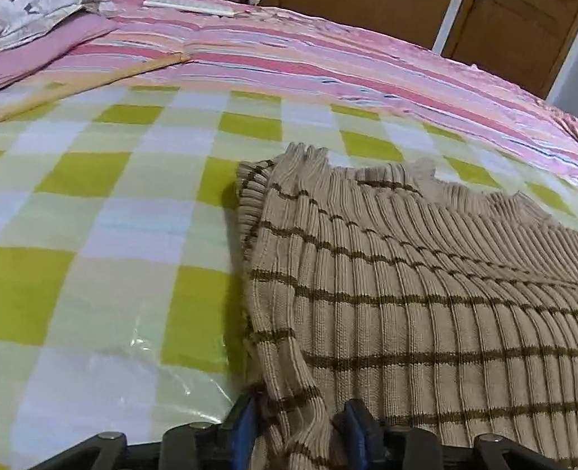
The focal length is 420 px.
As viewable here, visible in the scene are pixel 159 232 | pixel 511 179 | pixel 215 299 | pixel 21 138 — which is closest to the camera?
pixel 215 299

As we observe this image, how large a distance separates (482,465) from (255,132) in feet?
1.078

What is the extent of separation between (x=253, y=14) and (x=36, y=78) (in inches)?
24.87

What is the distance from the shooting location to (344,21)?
196.8 cm

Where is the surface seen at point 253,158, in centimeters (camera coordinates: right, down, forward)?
(-2.7, -5.9, 31.8)

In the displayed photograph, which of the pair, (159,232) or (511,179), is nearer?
(159,232)

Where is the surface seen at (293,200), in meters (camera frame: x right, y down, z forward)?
(0.002, -0.019, 0.225)

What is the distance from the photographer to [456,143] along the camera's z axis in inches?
18.48

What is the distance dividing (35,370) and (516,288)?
250 millimetres

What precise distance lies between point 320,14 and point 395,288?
211.0 cm

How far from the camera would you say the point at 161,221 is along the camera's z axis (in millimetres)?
235

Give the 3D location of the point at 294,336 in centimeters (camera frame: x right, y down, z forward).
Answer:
(0.2, 3.8, 15.6)

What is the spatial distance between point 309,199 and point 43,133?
24.4 cm

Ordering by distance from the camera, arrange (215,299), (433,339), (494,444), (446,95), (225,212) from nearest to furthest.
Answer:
1. (494,444)
2. (433,339)
3. (215,299)
4. (225,212)
5. (446,95)

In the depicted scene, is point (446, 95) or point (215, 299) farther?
point (446, 95)

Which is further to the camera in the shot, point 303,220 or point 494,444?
point 303,220

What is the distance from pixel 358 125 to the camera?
43.5 cm

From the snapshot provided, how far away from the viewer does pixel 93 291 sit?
18.6 centimetres

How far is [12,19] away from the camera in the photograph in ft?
1.363

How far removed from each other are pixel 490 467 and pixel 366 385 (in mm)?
84

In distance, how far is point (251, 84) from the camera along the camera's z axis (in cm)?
48.9

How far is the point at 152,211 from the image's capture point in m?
0.240

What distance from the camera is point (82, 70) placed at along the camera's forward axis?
1.532ft
